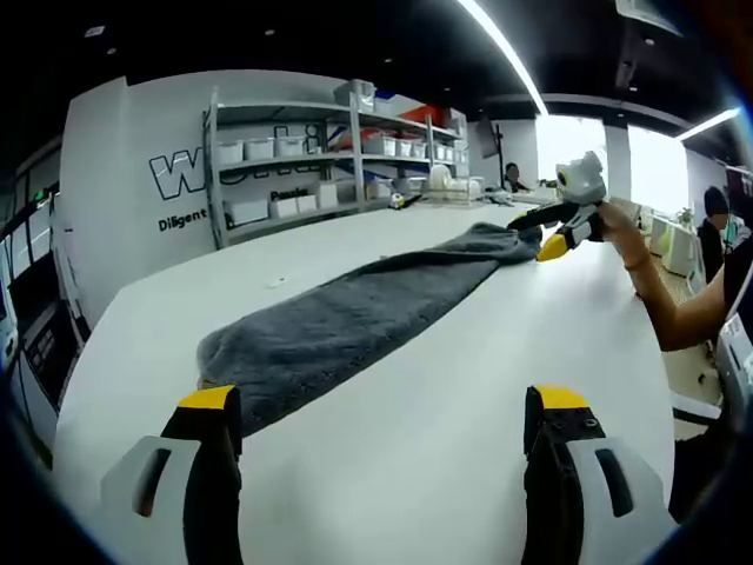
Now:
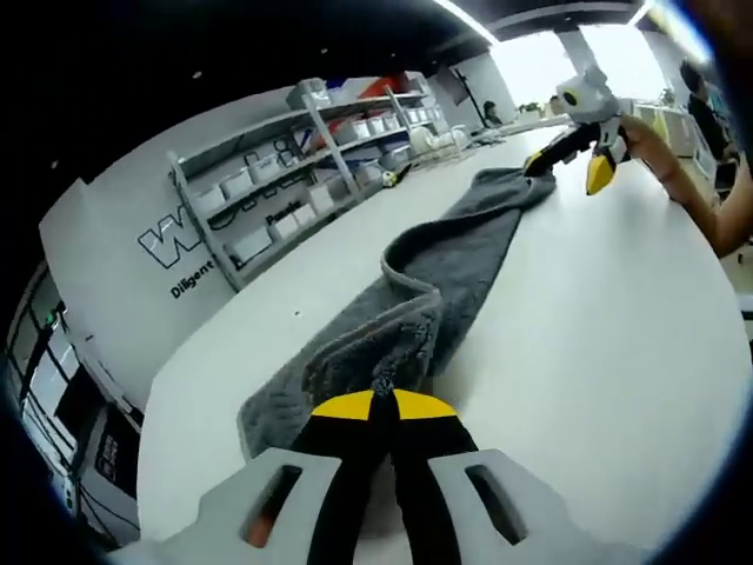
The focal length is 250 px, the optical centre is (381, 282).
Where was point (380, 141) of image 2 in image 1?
[401, 164]
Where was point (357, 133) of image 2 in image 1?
[384, 148]
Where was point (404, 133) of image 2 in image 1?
[426, 165]
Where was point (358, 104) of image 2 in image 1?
[396, 121]
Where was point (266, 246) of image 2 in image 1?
[261, 218]
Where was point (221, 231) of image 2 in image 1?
[227, 187]
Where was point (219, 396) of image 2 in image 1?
[186, 324]
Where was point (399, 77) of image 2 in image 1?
[443, 111]
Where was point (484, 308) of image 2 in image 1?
[439, 322]
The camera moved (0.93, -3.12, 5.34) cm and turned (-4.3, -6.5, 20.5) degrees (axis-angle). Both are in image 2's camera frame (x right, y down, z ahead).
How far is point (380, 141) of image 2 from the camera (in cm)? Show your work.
Same point in image 1: (401, 164)
Lens distortion: too large to triangulate
Depth ~ 352.6 cm
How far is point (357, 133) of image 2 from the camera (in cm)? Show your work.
Same point in image 1: (384, 148)
Lens distortion: too large to triangulate
Depth ~ 263.1 cm
